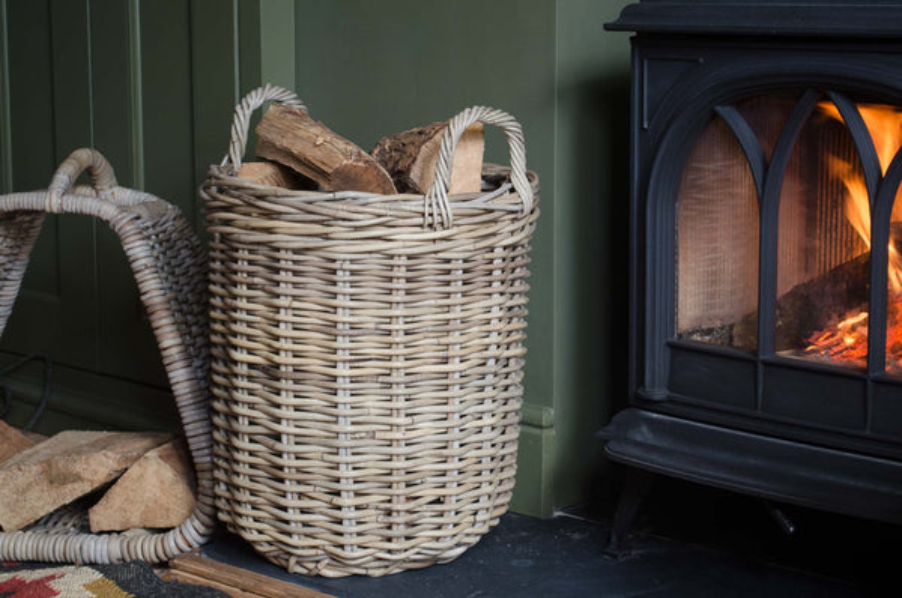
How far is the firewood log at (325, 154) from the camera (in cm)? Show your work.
Opposite edges: (258, 123), (396, 189)
Physical span ≈ 19.3 cm
Span in the image = sqrt((396 - 258)^2 + (189 - 123)^2) = 153 px
Focal length ≈ 2240 px
Depth = focal length * physical span / span in the image = 2240 * 19.3 / 153 = 282.6 cm
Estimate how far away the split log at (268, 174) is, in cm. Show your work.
Opposite edges: (236, 172), (309, 184)
Physical span ≈ 9.4 cm
Span in the image = sqrt((309 - 236)^2 + (184 - 172)^2) = 74 px
Depth = focal length * physical span / span in the image = 2240 * 9.4 / 74 = 284.5 cm
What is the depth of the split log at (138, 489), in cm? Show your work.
Opposite edges: (88, 510), (193, 510)
Physical span ≈ 14.1 cm
Span in the image = 193 - 88 = 105 px
Depth = focal length * physical span / span in the image = 2240 * 14.1 / 105 = 300.8 cm
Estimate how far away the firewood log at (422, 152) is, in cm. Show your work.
Opposite edges: (370, 154), (484, 152)
Physical span ≈ 14.5 cm
Span in the image = sqrt((484 - 370)^2 + (154 - 152)^2) = 114 px
Depth = focal length * physical span / span in the image = 2240 * 14.5 / 114 = 284.9 cm
